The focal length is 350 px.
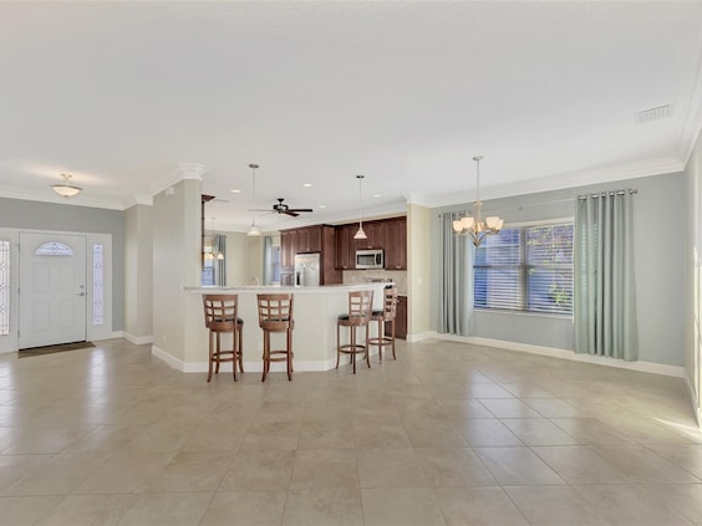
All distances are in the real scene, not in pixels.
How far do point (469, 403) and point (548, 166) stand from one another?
132 inches

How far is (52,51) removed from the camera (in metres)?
2.12

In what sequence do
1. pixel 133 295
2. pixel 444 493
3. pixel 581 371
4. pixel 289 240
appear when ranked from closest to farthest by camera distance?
1. pixel 444 493
2. pixel 581 371
3. pixel 133 295
4. pixel 289 240

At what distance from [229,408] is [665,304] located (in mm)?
5527

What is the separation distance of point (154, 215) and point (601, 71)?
19.0ft

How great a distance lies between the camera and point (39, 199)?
19.6ft

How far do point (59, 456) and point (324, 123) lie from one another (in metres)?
3.47

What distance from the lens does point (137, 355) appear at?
18.2ft

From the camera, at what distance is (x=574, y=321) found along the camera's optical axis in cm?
540

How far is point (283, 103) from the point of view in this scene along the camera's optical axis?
290 centimetres

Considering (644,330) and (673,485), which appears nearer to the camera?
(673,485)

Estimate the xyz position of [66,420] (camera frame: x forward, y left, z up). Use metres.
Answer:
(3.10, 2.62, -1.46)

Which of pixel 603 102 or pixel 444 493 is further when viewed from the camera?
pixel 603 102

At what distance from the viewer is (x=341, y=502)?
6.88 ft

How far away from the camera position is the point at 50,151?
3888mm

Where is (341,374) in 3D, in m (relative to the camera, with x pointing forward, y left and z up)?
(4.66, 0.13, -1.49)

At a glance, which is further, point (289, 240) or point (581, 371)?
point (289, 240)

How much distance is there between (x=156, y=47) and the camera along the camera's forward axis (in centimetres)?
212

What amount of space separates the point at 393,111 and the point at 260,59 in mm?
1266

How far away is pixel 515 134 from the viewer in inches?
146

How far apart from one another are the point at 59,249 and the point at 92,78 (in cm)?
529

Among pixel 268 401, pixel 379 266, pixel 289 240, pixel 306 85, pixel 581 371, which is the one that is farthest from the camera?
pixel 289 240

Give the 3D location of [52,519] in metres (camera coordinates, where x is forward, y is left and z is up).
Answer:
(1.88, 1.67, -1.43)
